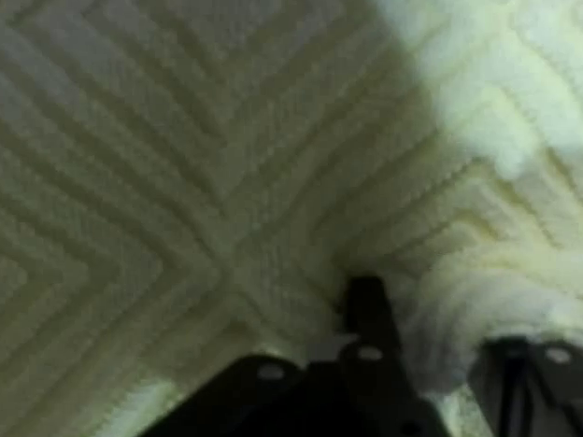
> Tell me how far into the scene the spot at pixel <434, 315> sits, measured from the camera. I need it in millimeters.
145 millimeters
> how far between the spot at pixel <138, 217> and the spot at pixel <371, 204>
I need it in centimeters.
5.3 centimeters
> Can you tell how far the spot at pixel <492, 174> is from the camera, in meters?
0.152 meters
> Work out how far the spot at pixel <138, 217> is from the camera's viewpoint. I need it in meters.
0.158 meters
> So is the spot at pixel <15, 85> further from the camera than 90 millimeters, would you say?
yes
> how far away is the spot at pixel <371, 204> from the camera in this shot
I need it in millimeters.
158 millimeters
